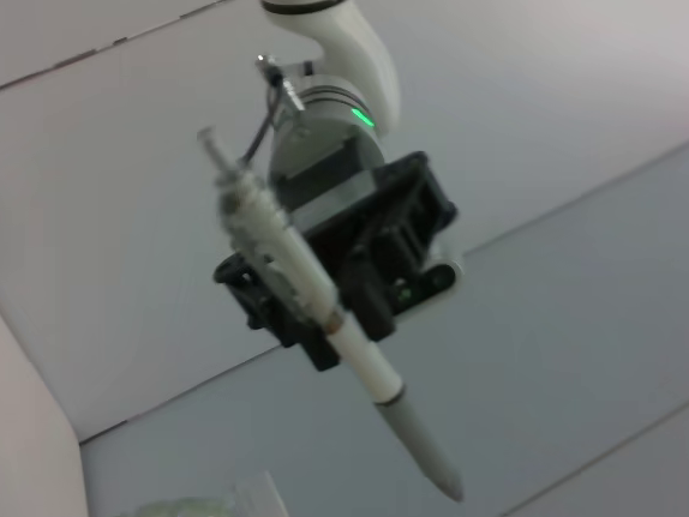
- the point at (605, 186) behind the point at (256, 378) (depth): 14.6 cm
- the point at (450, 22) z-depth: 83.7 cm
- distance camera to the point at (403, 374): 79.0 cm
